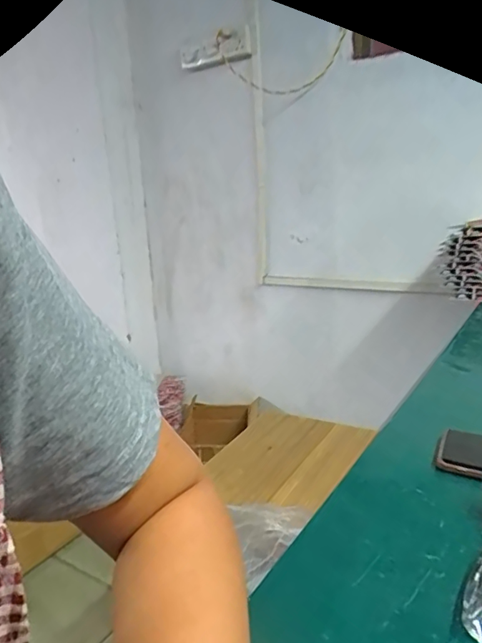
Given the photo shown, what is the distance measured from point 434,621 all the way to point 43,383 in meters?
0.282

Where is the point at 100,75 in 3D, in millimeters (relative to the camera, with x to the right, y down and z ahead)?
(-466, -813, 1652)

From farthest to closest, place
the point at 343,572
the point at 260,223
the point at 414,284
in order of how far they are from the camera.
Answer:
the point at 260,223, the point at 414,284, the point at 343,572

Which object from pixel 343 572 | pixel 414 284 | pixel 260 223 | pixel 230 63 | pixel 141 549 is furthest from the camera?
pixel 260 223

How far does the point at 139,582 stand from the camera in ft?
0.867

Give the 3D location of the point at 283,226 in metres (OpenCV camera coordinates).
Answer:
(0.138, -0.310, 1.638)

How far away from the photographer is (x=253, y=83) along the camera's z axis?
1.483 m

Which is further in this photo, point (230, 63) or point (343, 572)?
point (230, 63)

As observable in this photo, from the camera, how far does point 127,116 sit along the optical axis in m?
1.736

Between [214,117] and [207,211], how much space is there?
325 mm

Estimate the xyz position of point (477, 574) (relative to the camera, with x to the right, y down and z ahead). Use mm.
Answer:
(164, 175, 345)

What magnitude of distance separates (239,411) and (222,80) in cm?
109.0

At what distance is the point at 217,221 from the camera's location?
181.5 cm

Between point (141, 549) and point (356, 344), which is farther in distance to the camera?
point (356, 344)

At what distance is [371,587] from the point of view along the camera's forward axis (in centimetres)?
34.3

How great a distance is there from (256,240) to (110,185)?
1.926 feet

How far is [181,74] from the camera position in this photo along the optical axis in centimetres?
164.2

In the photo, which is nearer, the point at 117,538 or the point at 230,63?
the point at 117,538

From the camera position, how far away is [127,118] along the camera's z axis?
174.1 cm

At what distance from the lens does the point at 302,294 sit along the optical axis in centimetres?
166.3

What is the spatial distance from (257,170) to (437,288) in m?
0.754

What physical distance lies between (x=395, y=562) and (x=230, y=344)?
1.496m

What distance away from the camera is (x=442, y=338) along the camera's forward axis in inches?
48.31
